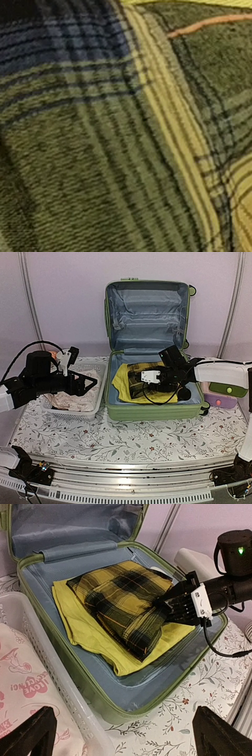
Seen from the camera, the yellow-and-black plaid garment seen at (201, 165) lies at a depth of 4 inches.
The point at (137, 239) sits 3 inches from the camera.
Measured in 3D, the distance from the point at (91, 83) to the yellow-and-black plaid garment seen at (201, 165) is 1 inch.
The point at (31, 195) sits 3 inches from the camera.
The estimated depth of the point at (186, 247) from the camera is 3 inches.
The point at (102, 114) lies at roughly 3 inches from the camera.
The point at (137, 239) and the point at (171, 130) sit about 1 inch from each other.
